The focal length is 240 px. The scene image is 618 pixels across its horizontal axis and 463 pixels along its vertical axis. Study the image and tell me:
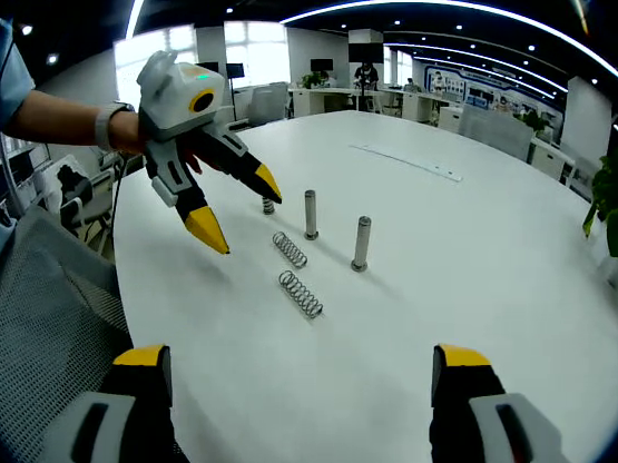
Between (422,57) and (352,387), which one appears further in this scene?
(422,57)

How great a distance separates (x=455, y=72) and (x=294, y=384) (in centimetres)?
814.5

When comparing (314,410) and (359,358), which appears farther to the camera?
(359,358)

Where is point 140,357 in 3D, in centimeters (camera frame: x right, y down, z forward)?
(-7.6, 5.7, 7.3)

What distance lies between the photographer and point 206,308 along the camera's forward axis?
0.655 ft

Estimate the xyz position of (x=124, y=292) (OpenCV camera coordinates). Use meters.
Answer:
(-0.221, 0.071, 0.209)

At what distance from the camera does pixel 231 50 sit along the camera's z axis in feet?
11.732

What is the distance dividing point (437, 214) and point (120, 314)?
48.5cm

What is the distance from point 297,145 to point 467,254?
495 millimetres

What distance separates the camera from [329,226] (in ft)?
0.981

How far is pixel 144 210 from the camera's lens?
36.6 centimetres

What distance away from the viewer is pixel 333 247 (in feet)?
0.875

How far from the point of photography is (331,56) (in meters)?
4.946

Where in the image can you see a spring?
(267,206)

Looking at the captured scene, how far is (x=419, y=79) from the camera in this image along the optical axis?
5.708m

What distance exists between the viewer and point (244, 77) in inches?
159.92

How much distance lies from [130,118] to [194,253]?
181mm

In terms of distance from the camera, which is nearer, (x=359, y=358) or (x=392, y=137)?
(x=359, y=358)
